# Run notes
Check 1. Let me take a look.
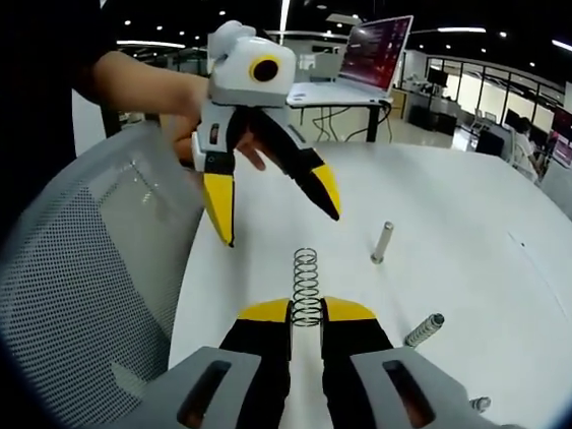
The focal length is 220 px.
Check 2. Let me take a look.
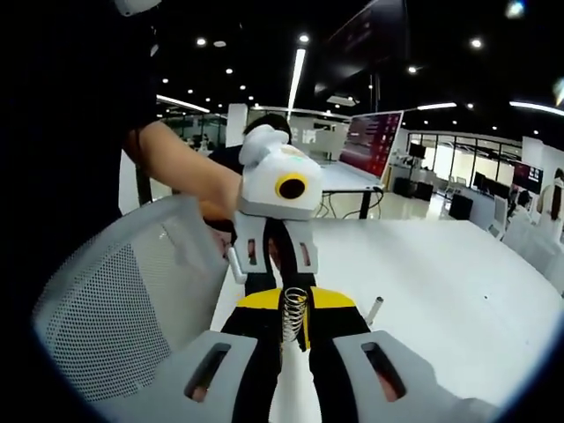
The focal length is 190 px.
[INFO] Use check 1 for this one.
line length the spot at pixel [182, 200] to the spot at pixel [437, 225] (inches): 16.3
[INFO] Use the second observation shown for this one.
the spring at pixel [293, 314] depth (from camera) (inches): 4.4
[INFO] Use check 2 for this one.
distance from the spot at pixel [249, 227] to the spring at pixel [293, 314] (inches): 3.6
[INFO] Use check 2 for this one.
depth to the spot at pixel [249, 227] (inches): 6.9
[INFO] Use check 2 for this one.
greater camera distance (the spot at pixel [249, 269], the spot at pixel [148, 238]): spot at pixel [148, 238]
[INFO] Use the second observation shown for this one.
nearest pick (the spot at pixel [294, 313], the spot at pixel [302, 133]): spot at pixel [294, 313]
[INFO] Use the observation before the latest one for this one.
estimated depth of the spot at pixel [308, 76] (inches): 179.2
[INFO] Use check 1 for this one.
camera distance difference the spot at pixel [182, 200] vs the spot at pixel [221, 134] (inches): 5.6
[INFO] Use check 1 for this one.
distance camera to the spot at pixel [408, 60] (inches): 158.7
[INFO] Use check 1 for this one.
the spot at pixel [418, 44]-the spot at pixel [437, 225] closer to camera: spot at pixel [437, 225]
